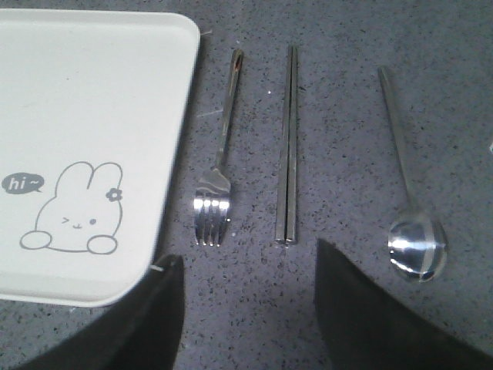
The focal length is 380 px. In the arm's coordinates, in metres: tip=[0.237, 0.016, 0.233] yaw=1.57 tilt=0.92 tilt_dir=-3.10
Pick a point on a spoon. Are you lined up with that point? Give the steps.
Spoon: at (417, 235)
Where the gripper would land if it went straight down: (268, 343)
Gap right in the picture ~ 0.100 m
Gap up in the picture ~ 0.062 m
Picture right, in the arm's axes = (cos(yaw), sin(yaw)) = (cos(1.57), sin(1.57)) = (0.001, 1.000)
Picture up, in the arm's axes = (-sin(yaw), cos(yaw)) = (-1.000, 0.001)
Move = gap right * picture right + gap up * picture up = 0.100 * (0.001, 1.000) + 0.062 * (-1.000, 0.001) = (-0.062, 0.100) m
Target = tip + move = (0.237, 0.016) + (-0.062, 0.100) = (0.175, 0.116) m
Length of the move = sqrt((-0.062)**2 + 0.100**2) = 0.118 m
Lined up (within 0.02 m)? 0.118 >= 0.02, so no
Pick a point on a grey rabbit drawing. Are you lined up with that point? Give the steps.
Grey rabbit drawing: at (79, 220)
Where the gripper would land if it went straight down: (268, 343)
Gap right in the picture ~ -0.127 m
Gap up in the picture ~ 0.081 m
Picture right, in the arm's axes = (cos(yaw), sin(yaw)) = (cos(1.57), sin(1.57)) = (0.001, 1.000)
Picture up, in the arm's axes = (-sin(yaw), cos(yaw)) = (-1.000, 0.001)
Move = gap right * picture right + gap up * picture up = -0.127 * (0.001, 1.000) + 0.081 * (-1.000, 0.001) = (-0.081, -0.127) m
Target = tip + move = (0.237, 0.016) + (-0.081, -0.127) = (0.156, -0.111) m
Length of the move = sqrt((-0.081)**2 + (-0.127)**2) = 0.151 m
Lined up (within 0.02 m)? 0.151 >= 0.02, so no
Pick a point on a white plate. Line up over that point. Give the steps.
White plate: at (95, 82)
Where the gripper would land if it went straight down: (268, 343)
Gap right in the picture ~ -0.139 m
Gap up in the picture ~ 0.209 m
Picture right, in the arm's axes = (cos(yaw), sin(yaw)) = (cos(1.57), sin(1.57)) = (0.001, 1.000)
Picture up, in the arm's axes = (-sin(yaw), cos(yaw)) = (-1.000, 0.001)
Move = gap right * picture right + gap up * picture up = -0.139 * (0.001, 1.000) + 0.209 * (-1.000, 0.001) = (-0.209, -0.139) m
Target = tip + move = (0.237, 0.016) + (-0.209, -0.139) = (0.028, -0.123) m
Length of the move = sqrt((-0.209)**2 + (-0.139)**2) = 0.251 m
Lined up already (within 0.02 m)? 0.251 >= 0.02, so no
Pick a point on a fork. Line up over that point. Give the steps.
Fork: at (212, 193)
Where the gripper would land if it went straight down: (268, 343)
Gap right in the picture ~ -0.034 m
Gap up in the picture ~ 0.096 m
Picture right, in the arm's axes = (cos(yaw), sin(yaw)) = (cos(1.57), sin(1.57)) = (0.001, 1.000)
Picture up, in the arm's axes = (-sin(yaw), cos(yaw)) = (-1.000, 0.001)
Move = gap right * picture right + gap up * picture up = -0.034 * (0.001, 1.000) + 0.096 * (-1.000, 0.001) = (-0.096, -0.034) m
Target = tip + move = (0.237, 0.016) + (-0.096, -0.034) = (0.141, -0.018) m
Length of the move = sqrt((-0.096)**2 + (-0.034)**2) = 0.102 m
Lined up already (within 0.02 m)? 0.102 >= 0.02, so no
